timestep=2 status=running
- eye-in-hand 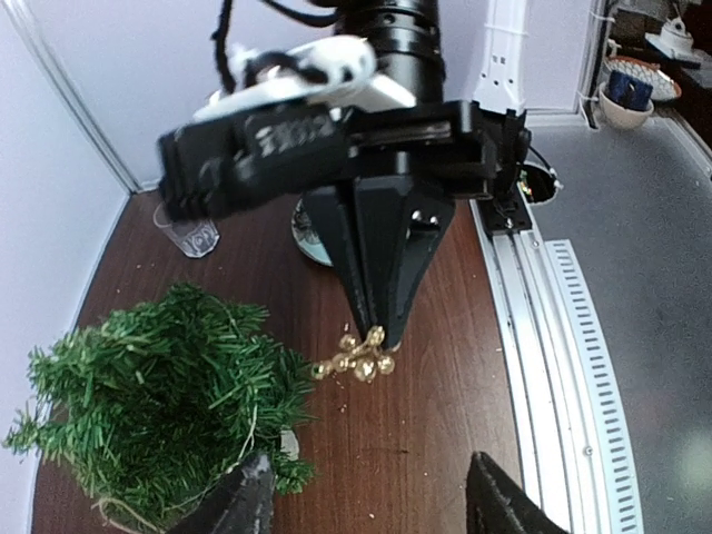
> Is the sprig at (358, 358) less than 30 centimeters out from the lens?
yes
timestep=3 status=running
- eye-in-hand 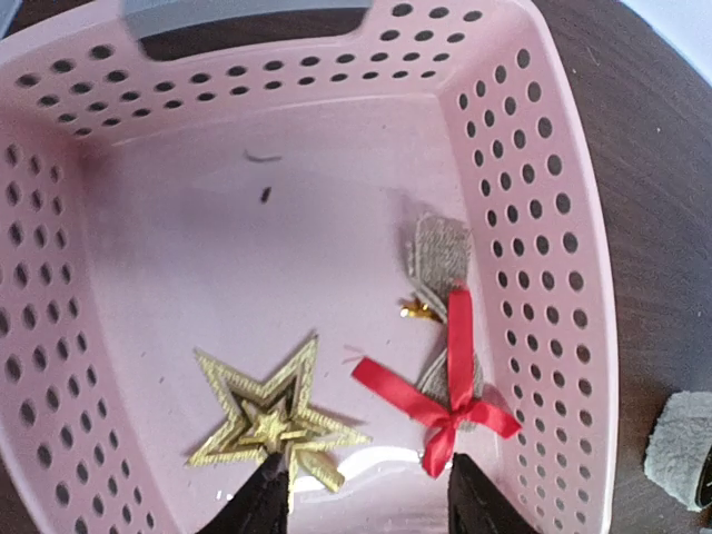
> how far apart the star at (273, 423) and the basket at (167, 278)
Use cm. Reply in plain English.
Straight-line distance, the star at (273, 423) to the basket at (167, 278): 8.3 centimeters.
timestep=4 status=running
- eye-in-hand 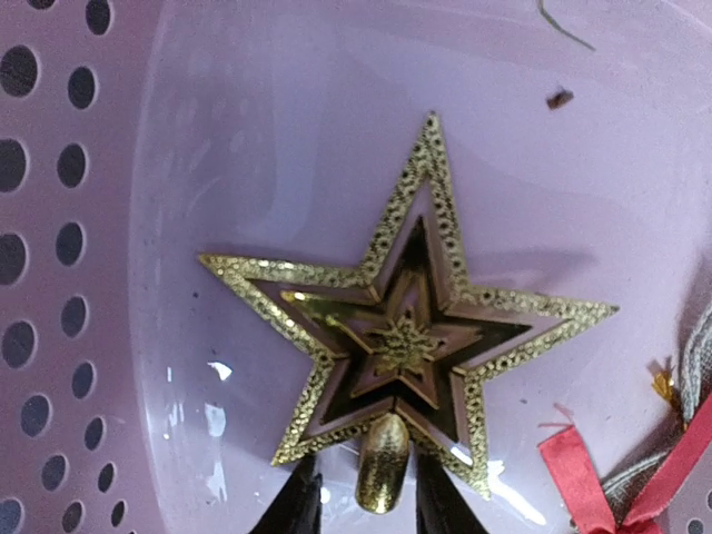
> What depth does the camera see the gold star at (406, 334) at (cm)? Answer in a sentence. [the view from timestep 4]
The camera sees the gold star at (406, 334) at a depth of 8.2 centimeters.
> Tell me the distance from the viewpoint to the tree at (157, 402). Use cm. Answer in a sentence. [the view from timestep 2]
The tree at (157, 402) appears at a camera distance of 21.0 centimeters.
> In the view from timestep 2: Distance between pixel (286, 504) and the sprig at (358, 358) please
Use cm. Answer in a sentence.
The Euclidean distance from pixel (286, 504) to the sprig at (358, 358) measures 29.1 centimeters.
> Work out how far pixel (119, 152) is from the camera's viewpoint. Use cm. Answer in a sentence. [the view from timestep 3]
From where the picture was taken, pixel (119, 152) is about 14.4 centimeters away.
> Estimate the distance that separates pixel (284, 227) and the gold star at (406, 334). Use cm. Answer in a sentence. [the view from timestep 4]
The 3D distance between pixel (284, 227) and the gold star at (406, 334) comes to 3.5 centimeters.
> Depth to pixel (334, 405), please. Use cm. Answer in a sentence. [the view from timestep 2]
The estimated depth of pixel (334, 405) from the camera is 40.3 centimeters.
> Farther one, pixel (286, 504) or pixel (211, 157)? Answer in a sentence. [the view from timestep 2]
Of pixel (286, 504) and pixel (211, 157), the more distant from the viewpoint is pixel (286, 504).
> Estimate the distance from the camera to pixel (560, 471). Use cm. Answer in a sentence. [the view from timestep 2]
The camera is separated from pixel (560, 471) by 31.5 centimeters.
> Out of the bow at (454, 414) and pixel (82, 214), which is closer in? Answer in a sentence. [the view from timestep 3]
Out of the bow at (454, 414) and pixel (82, 214), closest to the camera is pixel (82, 214).
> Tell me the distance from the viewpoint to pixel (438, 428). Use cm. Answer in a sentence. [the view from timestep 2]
The scene depth at pixel (438, 428) is 36.9 centimeters.
